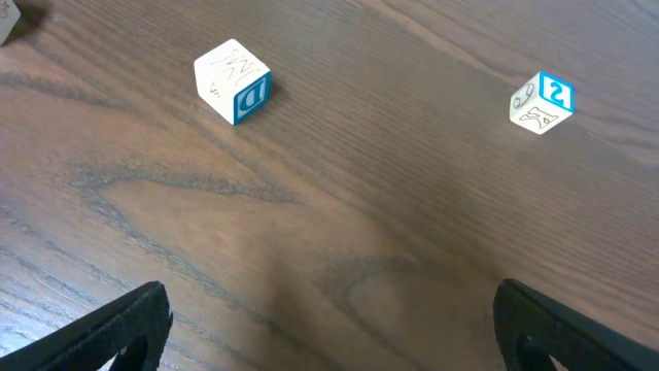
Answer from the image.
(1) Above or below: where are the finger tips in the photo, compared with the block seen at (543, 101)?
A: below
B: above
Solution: A
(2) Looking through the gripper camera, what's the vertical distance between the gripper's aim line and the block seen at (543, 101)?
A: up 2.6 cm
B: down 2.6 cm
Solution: A
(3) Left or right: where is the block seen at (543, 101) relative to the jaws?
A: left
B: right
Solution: B
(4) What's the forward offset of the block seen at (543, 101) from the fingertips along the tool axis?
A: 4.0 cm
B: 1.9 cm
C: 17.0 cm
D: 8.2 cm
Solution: C
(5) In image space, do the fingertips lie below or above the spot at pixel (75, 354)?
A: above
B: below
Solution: A
